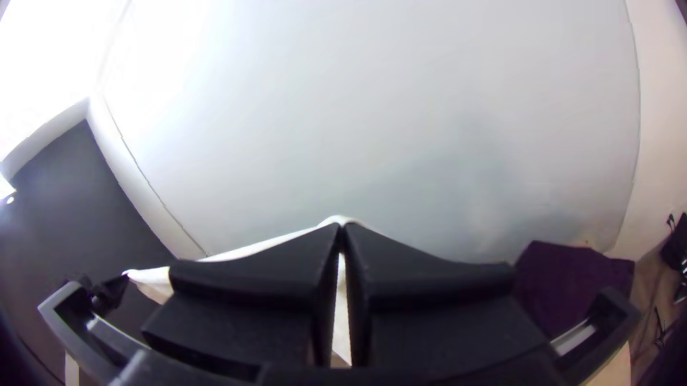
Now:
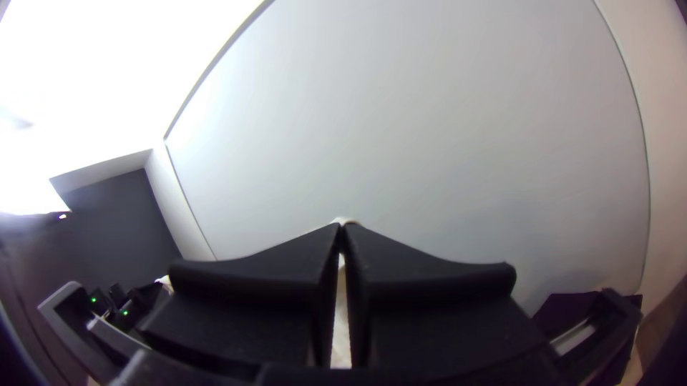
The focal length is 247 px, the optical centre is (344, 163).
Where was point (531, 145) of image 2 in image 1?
[516, 59]
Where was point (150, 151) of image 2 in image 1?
[87, 101]
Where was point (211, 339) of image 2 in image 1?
on the gripper
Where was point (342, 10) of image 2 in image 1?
out of view
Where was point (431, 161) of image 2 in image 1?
[386, 65]
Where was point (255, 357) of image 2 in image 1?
on the gripper
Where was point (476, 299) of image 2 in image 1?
on the gripper
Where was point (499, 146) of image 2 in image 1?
[475, 52]
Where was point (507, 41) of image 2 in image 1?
out of view
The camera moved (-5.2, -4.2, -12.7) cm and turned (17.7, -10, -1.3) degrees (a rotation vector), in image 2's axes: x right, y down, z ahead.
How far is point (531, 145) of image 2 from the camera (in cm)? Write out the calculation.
Match in image 1: (516, 59)
Lens distortion: too large to triangulate
Estimated depth: about 46.7 cm
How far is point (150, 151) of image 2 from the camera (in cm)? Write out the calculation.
Match in image 1: (87, 101)
Lens distortion: too large to triangulate
Estimated depth: about 121.2 cm
